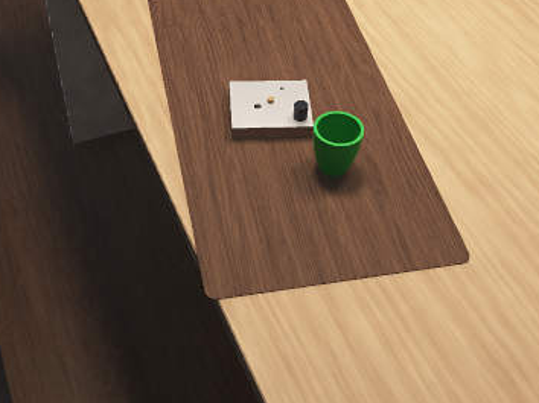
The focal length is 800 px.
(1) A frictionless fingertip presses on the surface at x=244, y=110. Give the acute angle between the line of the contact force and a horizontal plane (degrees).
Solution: 90
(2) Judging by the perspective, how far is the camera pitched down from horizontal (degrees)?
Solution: 49
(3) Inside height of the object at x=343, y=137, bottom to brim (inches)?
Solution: 2.7
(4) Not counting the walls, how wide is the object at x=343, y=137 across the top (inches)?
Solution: 2.3
